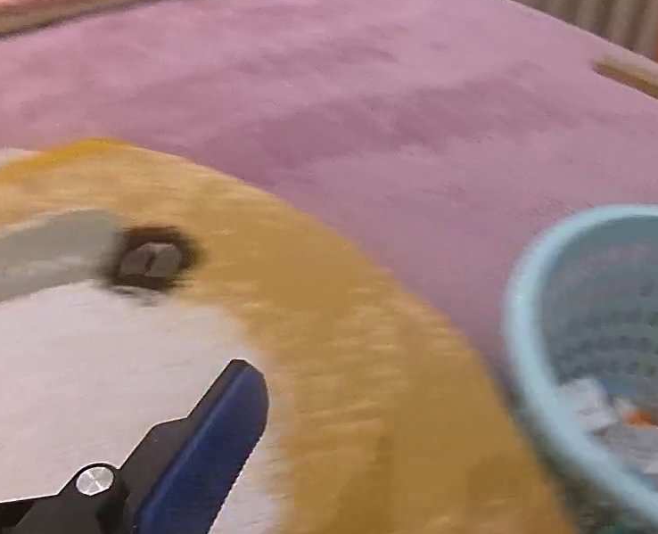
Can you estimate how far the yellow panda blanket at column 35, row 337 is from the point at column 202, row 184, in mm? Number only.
133
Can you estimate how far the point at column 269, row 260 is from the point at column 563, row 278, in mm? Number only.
186
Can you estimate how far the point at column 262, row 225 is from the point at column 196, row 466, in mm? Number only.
206
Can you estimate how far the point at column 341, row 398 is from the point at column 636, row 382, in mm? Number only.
328
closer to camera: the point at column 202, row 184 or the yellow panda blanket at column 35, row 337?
yellow panda blanket at column 35, row 337
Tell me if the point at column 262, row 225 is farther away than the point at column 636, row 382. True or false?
False.
